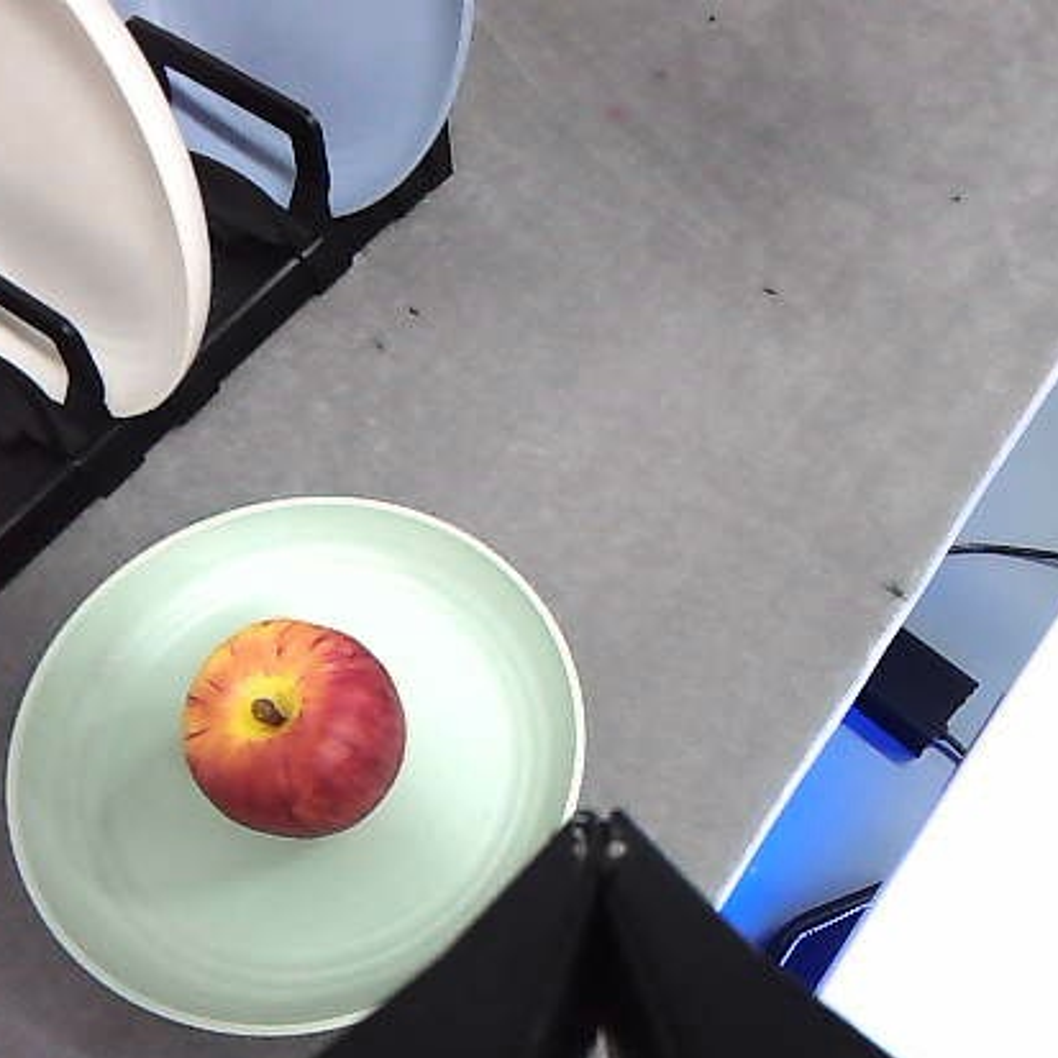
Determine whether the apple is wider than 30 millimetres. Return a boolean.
true
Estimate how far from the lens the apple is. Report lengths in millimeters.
368
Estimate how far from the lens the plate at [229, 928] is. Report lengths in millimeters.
405
